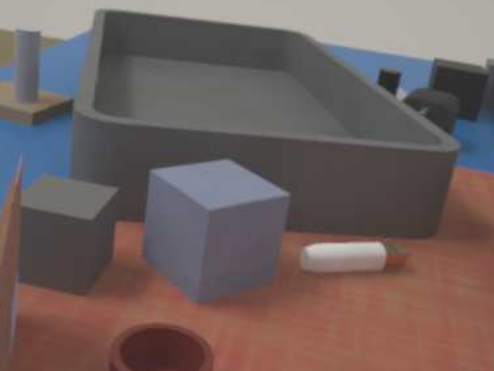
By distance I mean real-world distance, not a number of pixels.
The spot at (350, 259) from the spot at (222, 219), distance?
7.2 cm

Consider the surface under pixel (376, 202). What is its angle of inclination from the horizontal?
90 deg

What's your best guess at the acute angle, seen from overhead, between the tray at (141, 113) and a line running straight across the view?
80 deg

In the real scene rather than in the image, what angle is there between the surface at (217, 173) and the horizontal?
0 deg

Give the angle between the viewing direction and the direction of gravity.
69 deg

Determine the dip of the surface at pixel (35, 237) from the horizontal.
90 deg

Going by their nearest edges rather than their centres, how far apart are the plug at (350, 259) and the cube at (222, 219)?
1.6 cm

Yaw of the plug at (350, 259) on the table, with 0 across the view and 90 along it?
20 deg

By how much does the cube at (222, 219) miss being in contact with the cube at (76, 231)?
1.2 cm

